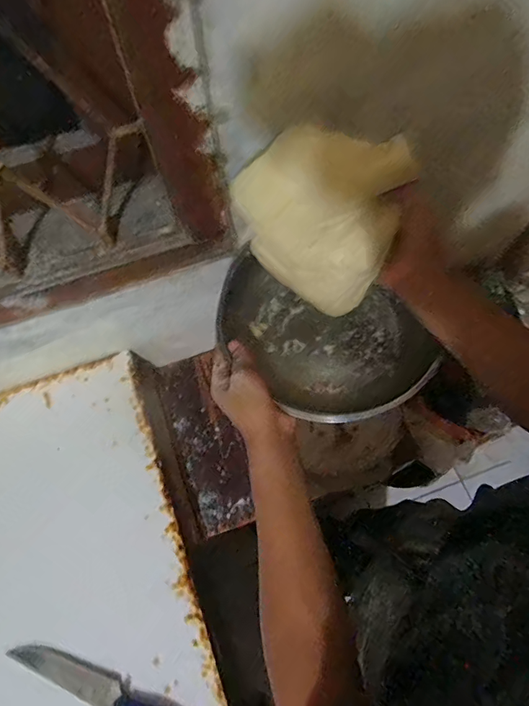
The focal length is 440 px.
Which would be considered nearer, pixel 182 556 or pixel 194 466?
pixel 182 556

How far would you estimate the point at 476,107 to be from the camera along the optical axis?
58.5cm

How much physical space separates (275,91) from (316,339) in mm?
256

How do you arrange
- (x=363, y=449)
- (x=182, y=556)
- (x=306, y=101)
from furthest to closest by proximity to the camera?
(x=363, y=449)
(x=182, y=556)
(x=306, y=101)

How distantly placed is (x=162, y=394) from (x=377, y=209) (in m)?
0.515

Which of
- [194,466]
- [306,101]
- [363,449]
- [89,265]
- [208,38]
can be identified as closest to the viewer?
[208,38]

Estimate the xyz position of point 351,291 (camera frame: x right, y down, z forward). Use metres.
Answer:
(0.079, -0.056, 0.401)

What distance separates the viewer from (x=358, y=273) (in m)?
0.384

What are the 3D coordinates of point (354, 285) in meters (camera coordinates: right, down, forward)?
(0.081, -0.060, 0.395)

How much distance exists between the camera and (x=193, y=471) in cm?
71.5

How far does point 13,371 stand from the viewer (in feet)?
2.168

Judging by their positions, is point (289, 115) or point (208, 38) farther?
point (289, 115)

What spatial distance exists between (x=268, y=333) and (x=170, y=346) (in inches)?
10.43

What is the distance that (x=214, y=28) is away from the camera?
0.318 meters

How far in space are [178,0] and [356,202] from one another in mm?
185

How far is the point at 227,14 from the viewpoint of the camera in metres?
0.311

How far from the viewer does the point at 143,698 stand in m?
0.524

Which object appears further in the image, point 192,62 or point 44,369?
point 44,369

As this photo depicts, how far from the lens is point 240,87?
0.363 metres

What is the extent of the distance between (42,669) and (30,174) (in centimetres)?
58.1

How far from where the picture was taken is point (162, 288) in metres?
0.603

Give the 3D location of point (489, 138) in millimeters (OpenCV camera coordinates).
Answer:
(321, -305, 629)

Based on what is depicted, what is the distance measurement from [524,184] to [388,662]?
2.195 ft
